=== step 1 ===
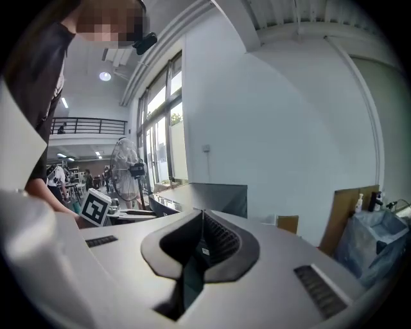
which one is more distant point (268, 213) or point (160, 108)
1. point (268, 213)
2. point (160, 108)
2. point (160, 108)
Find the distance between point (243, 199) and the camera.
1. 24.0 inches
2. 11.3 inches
1. 24.0 inches
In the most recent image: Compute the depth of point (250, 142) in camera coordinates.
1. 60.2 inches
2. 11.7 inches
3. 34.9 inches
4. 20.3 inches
3. 34.9 inches
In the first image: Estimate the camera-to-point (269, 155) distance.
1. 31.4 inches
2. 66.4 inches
1. 31.4 inches
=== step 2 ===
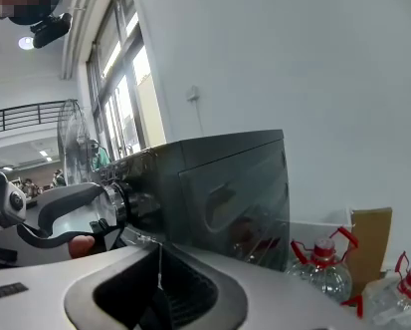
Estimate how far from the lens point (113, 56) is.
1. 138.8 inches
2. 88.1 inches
2. 88.1 inches
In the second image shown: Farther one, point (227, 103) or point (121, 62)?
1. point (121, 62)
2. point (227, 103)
1. point (121, 62)
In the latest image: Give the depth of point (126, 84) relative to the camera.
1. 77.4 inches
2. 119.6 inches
1. 77.4 inches
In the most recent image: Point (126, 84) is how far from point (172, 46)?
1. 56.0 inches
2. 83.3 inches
1. 56.0 inches
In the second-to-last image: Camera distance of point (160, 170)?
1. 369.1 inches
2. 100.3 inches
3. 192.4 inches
2. 100.3 inches
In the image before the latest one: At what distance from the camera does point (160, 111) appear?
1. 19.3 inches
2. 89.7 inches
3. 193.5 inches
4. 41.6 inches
2. 89.7 inches
